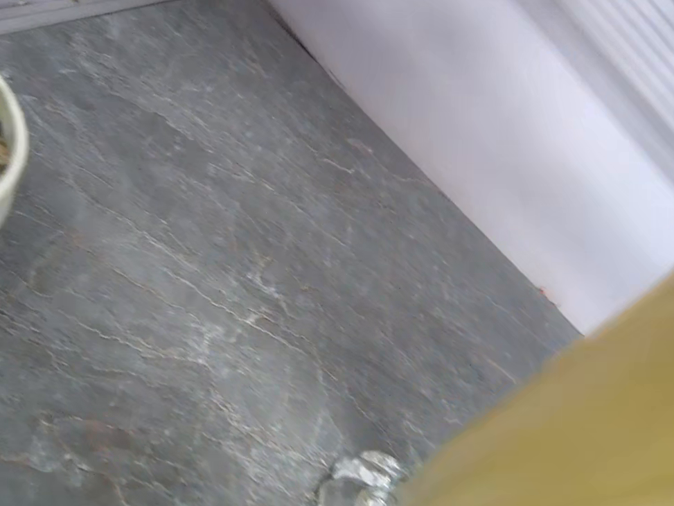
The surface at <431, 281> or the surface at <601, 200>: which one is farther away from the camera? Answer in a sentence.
Checking the surface at <431, 281> against the surface at <601, 200>, the farther from the camera turns out to be the surface at <601, 200>.
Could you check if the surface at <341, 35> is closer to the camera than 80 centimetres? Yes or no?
Yes.
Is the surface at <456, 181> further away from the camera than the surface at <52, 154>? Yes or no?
Yes.
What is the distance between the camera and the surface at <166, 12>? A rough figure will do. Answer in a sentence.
The estimated depth of the surface at <166, 12> from the camera is 41 centimetres.
